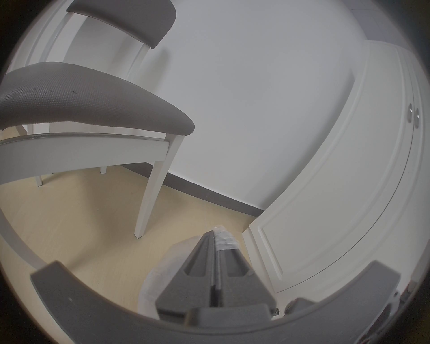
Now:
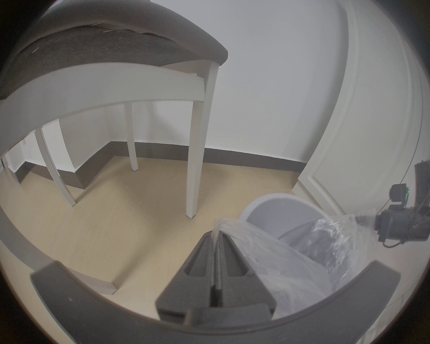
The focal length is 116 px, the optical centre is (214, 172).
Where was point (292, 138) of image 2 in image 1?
[255, 188]
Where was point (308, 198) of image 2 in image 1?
[253, 245]
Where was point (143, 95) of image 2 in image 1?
[108, 163]
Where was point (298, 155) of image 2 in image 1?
[258, 203]
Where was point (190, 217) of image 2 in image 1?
[137, 237]
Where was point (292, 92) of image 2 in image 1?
[267, 148]
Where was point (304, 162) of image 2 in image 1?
[262, 210]
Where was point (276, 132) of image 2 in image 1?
[242, 179]
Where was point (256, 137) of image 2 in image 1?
[222, 179]
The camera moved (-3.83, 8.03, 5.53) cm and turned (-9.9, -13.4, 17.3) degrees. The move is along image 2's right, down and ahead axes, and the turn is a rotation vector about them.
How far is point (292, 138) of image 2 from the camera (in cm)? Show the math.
In image 1: (255, 188)
Lens distortion: too large to triangulate
Depth ≈ 64.3 cm
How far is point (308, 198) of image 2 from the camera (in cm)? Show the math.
In image 1: (253, 245)
Lens distortion: too large to triangulate
Depth ≈ 48.2 cm
